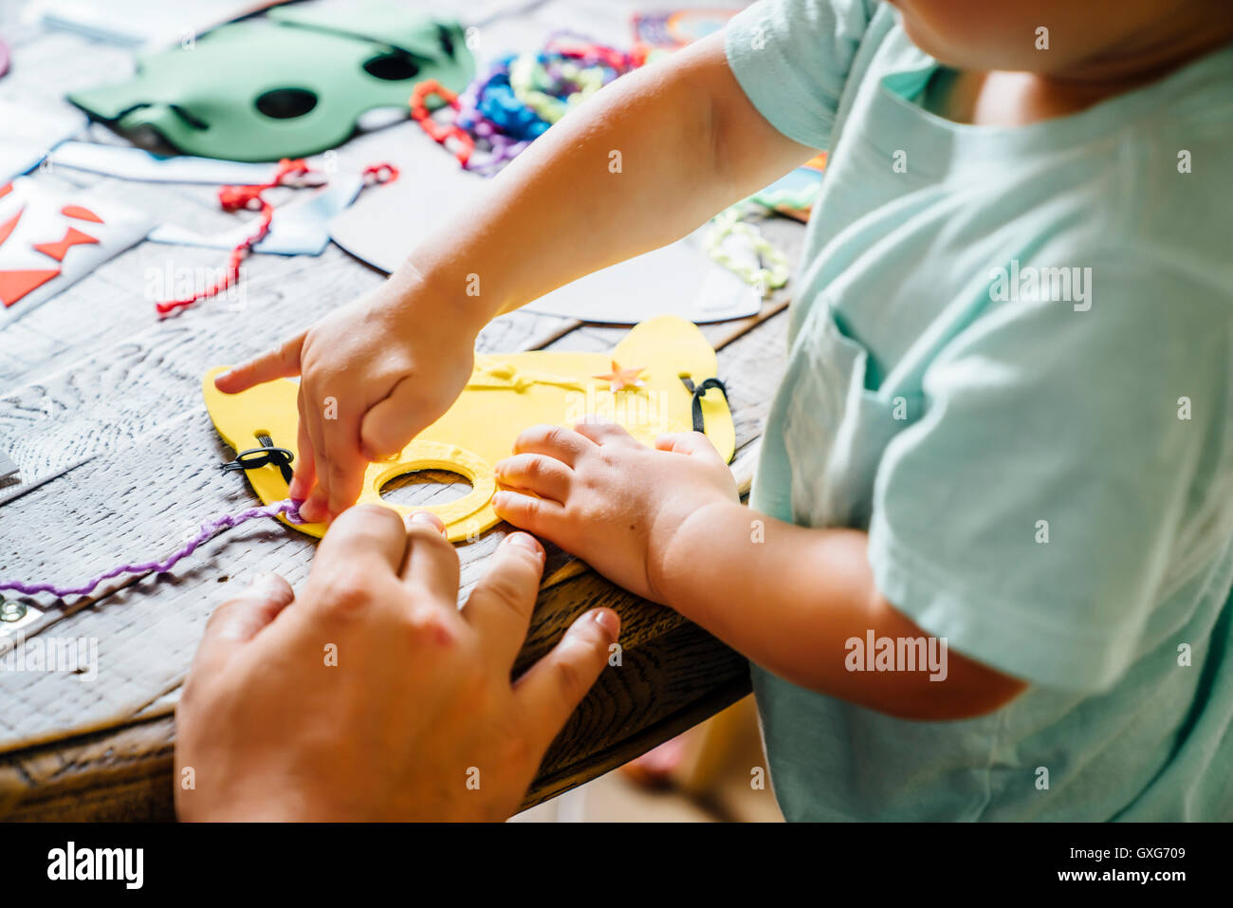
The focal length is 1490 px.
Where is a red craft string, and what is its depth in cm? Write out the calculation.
Location: (263, 220)
Opposite edges: (155, 306), (383, 163)
Size in pixels = sqrt((383 - 155)**2 + (306 - 163)**2) = 269 px
Actual size ~ 10.8 cm
Distance = focal length * actual size / size in pixels = 1490 * 10.8 / 269 = 59.8 cm
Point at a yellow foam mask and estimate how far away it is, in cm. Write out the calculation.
Location: (506, 412)
Opposite edges: (235, 449), (720, 390)
Size in pixels = sqrt((720 - 235)**2 + (449 - 390)**2) = 489 px
Actual size ~ 16.8 cm
Distance = focal length * actual size / size in pixels = 1490 * 16.8 / 489 = 51.2 cm
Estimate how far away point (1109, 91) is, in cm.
39.6
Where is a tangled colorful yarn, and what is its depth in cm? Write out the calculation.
Location: (519, 99)
Opposite edges: (432, 138), (637, 52)
Size in pixels = sqrt((637 - 432)**2 + (138 - 52)**2) = 222 px
Actual size ~ 9.8 cm
Distance = focal length * actual size / size in pixels = 1490 * 9.8 / 222 = 65.8 cm
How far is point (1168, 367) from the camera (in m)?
0.372
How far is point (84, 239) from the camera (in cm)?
56.1
